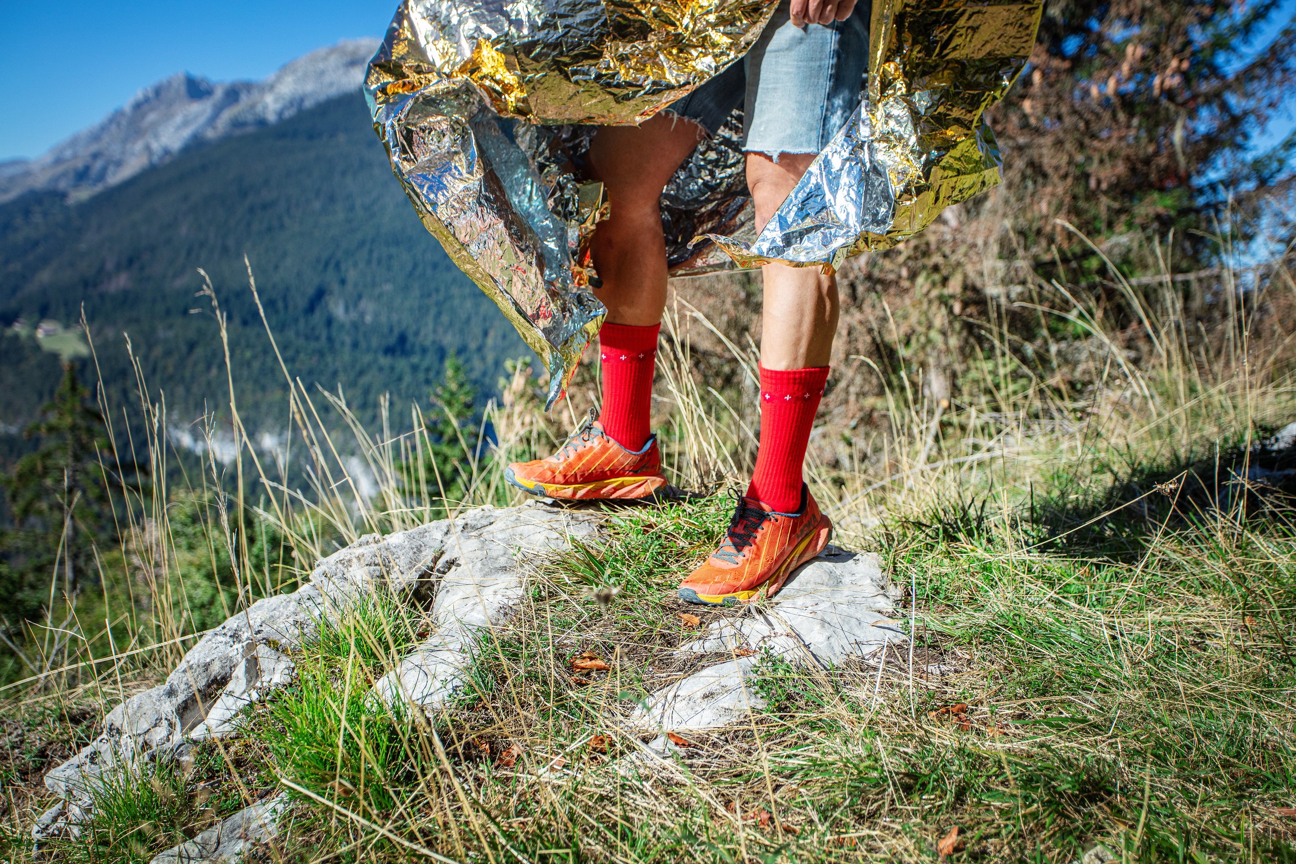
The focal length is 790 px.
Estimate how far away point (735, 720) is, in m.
0.936
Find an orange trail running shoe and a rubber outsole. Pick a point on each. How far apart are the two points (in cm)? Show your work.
Orange trail running shoe: at (592, 469), depth ~ 134.8 cm
Rubber outsole: at (592, 488), depth ~ 136.2 cm
Gap across the image ~ 3.4 cm
Depth gap = 136.2 - 134.8 = 1.4 cm
Distance = sqrt(gap across the image**2 + depth gap**2) = sqrt(3.4**2 + 1.4**2) = 3.7 cm
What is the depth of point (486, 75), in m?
1.062
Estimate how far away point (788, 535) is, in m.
1.160
